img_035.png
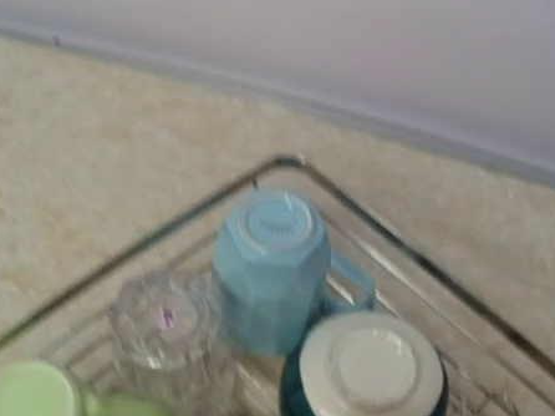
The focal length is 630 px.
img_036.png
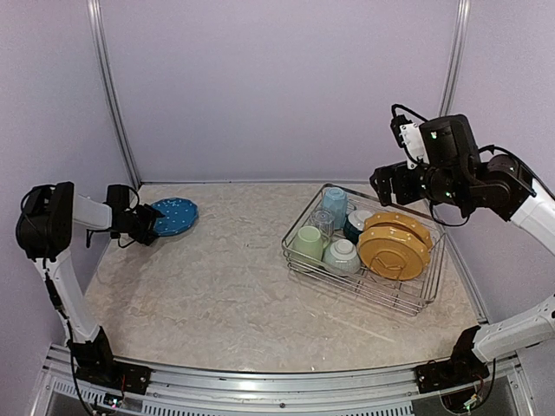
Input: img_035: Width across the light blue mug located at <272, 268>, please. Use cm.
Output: Roughly 7.8 centimetres.
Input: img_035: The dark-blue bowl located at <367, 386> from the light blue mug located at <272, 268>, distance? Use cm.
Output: Roughly 9.2 centimetres.
